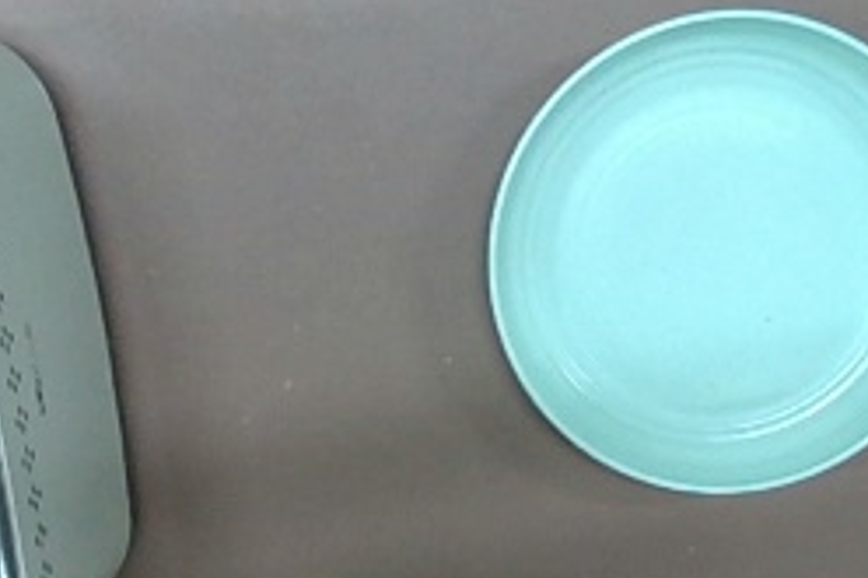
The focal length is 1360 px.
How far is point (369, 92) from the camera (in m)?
0.564
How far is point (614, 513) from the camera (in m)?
0.599
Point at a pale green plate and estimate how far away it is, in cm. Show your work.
Pixel: (729, 253)
Edge pixels: (731, 12), (731, 495)
Size in the image = 495 - 12 = 483 px
Actual size ~ 20.1 cm
Distance = focal length * actual size / size in the image = 1360 * 20.1 / 483 = 56.6 cm
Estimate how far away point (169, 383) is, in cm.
58.6
